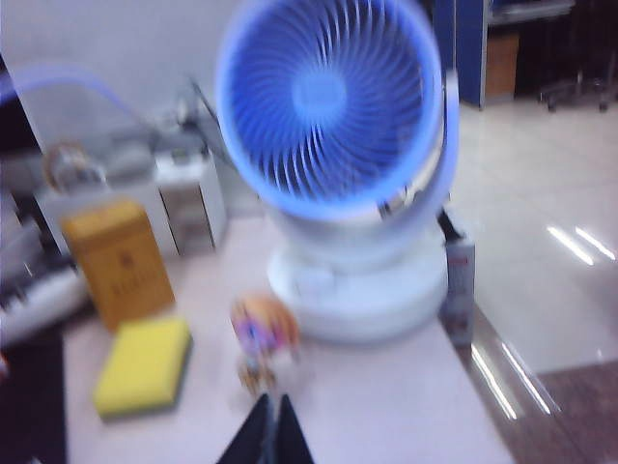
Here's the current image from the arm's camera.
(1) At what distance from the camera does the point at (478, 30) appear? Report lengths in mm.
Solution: Roughly 3752 millimetres
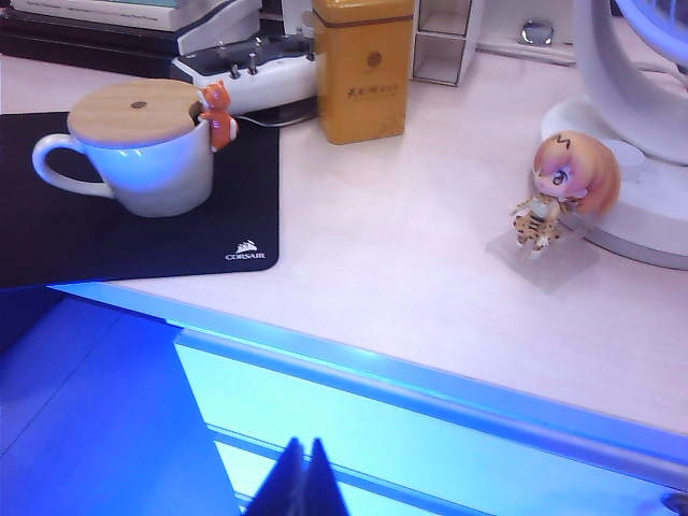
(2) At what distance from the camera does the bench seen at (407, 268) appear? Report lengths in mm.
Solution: Roughly 369 millimetres
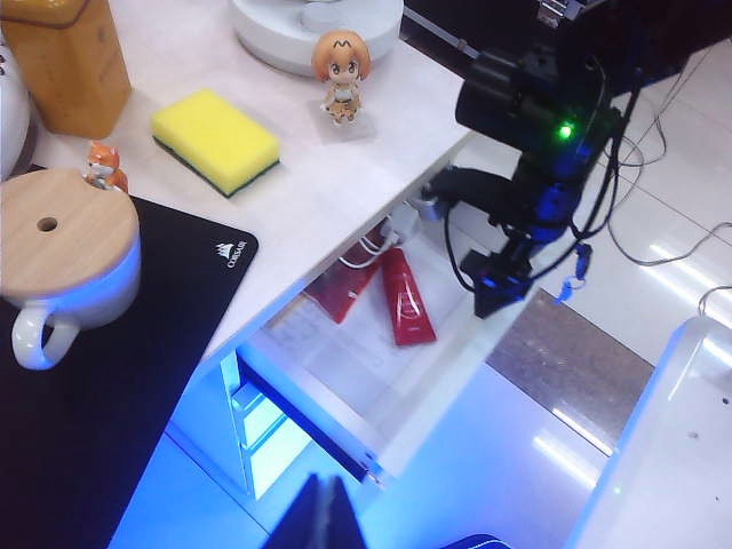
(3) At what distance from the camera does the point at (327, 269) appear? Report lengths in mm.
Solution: Roughly 528 millimetres
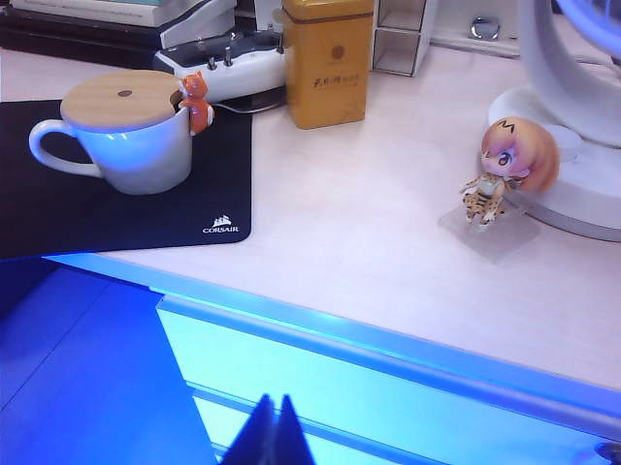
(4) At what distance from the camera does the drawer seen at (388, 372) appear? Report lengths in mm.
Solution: Roughly 338 millimetres
